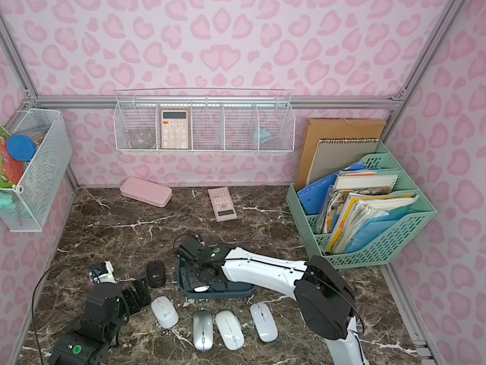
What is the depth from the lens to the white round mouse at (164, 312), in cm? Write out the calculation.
True size ≈ 10.2 cm
Edge pixels: (156, 297), (173, 327)
Apparent size = √((173 − 156)² + (327 − 297)²) = 34 px
Focal length ≈ 300 px
Distance from the camera = focal length × true size / apparent size = 300 × 10.2 / 34 = 90.0 cm
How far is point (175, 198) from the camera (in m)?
1.19
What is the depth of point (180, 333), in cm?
85.2
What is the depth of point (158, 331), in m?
0.86
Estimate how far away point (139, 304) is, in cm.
70.4
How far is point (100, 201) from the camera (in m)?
1.18
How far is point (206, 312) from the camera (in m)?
0.90
